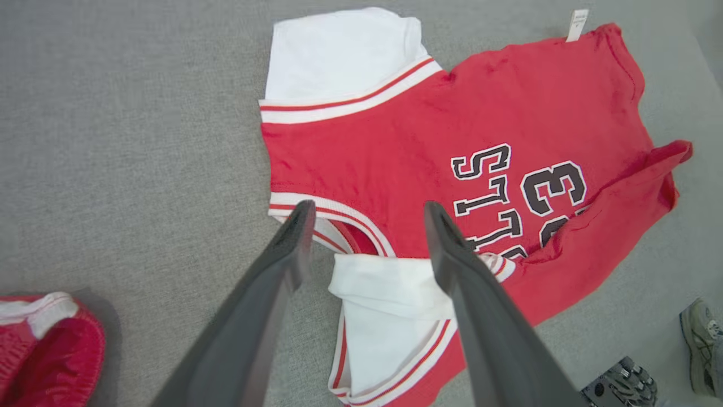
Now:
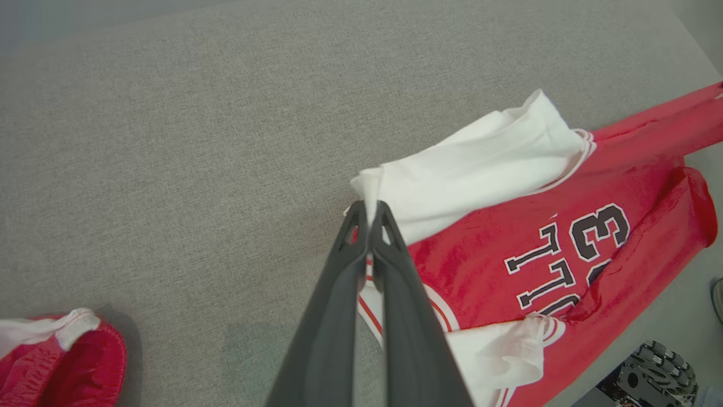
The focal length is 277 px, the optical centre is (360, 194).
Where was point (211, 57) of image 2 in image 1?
[216, 26]
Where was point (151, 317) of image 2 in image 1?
[132, 304]
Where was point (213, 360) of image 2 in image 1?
hidden
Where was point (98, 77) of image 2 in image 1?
[89, 36]
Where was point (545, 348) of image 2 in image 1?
hidden
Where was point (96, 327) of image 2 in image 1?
[73, 314]
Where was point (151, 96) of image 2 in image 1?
[146, 64]
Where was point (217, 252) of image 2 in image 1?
[208, 242]
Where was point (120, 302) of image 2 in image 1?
[100, 286]
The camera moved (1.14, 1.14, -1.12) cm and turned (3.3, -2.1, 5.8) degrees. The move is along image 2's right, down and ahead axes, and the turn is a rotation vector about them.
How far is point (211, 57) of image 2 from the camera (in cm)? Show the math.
Same point in image 1: (216, 26)
Lens distortion: small
Corrected for the turn = (216, 26) rotated by (-3.3, 2.1, -5.8) degrees = (218, 64)
Parallax in x = 218 - 211 = 7 px, too small to triangulate
Estimated depth ≈ 24.9 cm
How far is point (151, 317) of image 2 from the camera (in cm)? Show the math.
Same point in image 1: (132, 304)
Lens distortion: too large to triangulate
Estimated depth ≈ 18.7 cm
